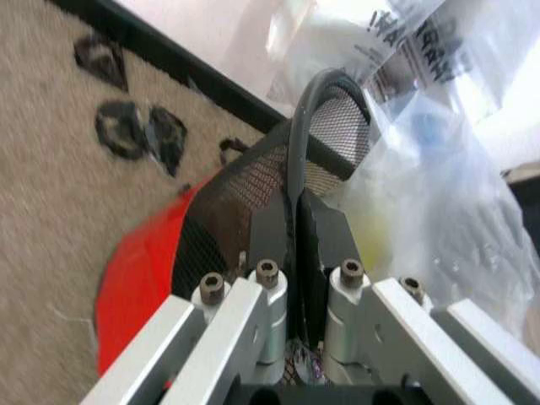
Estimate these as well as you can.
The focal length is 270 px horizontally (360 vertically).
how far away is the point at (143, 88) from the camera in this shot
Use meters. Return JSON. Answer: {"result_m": 0.394}
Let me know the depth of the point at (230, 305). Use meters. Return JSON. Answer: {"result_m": 0.076}
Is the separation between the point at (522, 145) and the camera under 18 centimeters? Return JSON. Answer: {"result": false}
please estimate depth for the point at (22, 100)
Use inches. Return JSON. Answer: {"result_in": 12.1}
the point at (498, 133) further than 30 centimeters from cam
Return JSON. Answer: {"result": true}
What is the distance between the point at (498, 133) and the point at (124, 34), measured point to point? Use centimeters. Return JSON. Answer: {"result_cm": 56.4}
